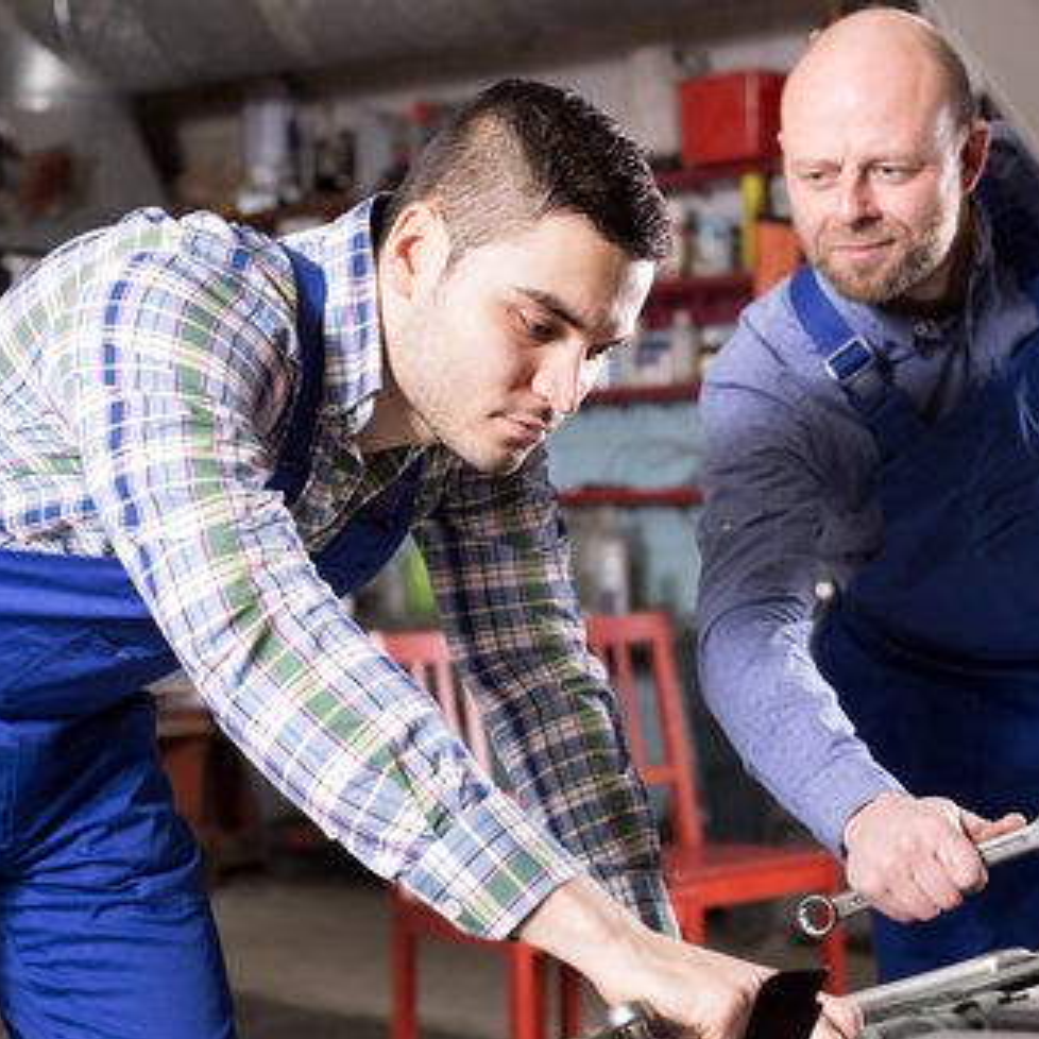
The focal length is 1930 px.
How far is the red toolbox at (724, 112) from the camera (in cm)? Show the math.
Edge pixels: (676, 118), (779, 118)
Real size ~ 28.4 cm
Apparent size = 779 - 676 = 103 px
Depth = focal length * real size / apparent size = 1930 * 28.4 / 103 = 532.2 cm
